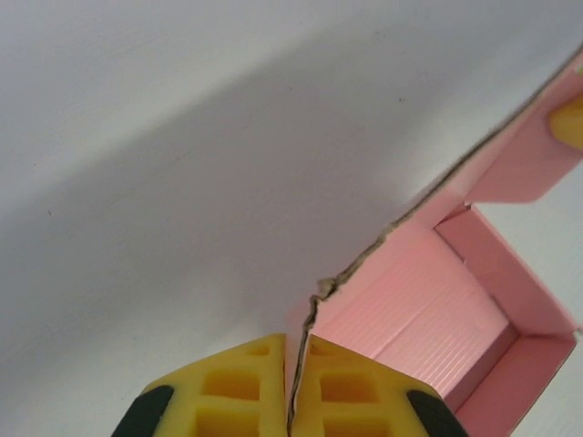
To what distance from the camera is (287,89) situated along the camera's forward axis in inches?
11.21

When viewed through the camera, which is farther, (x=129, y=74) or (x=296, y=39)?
(x=296, y=39)

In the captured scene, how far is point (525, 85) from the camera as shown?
1.083 ft

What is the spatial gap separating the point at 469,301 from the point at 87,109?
0.300 m

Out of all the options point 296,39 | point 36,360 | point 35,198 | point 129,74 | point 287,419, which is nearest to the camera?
point 287,419

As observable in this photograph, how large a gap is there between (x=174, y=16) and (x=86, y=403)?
0.931ft

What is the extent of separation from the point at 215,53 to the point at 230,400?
0.923 ft

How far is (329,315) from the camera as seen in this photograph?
0.225 meters

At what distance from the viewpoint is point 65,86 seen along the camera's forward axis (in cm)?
25.3

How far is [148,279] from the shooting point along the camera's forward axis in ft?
0.721

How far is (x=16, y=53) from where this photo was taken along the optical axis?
256 millimetres

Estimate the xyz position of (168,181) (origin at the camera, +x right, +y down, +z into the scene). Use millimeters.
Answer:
(-81, -25, 243)

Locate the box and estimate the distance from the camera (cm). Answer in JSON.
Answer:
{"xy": [428, 309], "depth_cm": 23.9}

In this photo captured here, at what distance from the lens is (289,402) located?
0.063 m

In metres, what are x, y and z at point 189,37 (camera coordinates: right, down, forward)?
(-0.080, -0.145, 0.285)

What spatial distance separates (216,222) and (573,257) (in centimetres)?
27.6

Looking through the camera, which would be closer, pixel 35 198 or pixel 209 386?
pixel 209 386

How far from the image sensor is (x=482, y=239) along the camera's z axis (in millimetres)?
238
